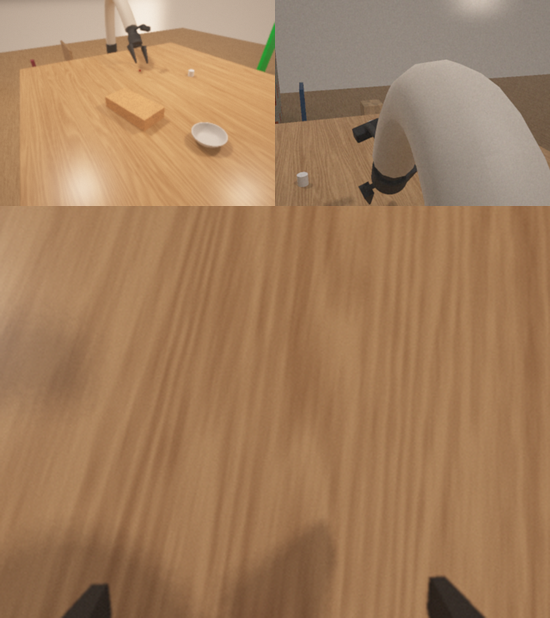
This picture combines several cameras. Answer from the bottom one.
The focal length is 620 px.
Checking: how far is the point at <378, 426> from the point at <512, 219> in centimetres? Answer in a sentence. It comes to 14.5 cm.
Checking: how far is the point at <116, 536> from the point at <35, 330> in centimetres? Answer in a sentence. It comes to 8.0 cm.
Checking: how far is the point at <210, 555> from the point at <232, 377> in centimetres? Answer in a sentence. It comes to 6.7 cm.
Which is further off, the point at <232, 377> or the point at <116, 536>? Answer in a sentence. The point at <232, 377> is the more distant one.
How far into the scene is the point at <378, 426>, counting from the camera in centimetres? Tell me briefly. 24.2 cm from the camera.
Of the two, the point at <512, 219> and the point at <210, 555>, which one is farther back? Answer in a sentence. The point at <512, 219> is deeper.
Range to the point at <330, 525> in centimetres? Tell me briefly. Around 22.0 cm.
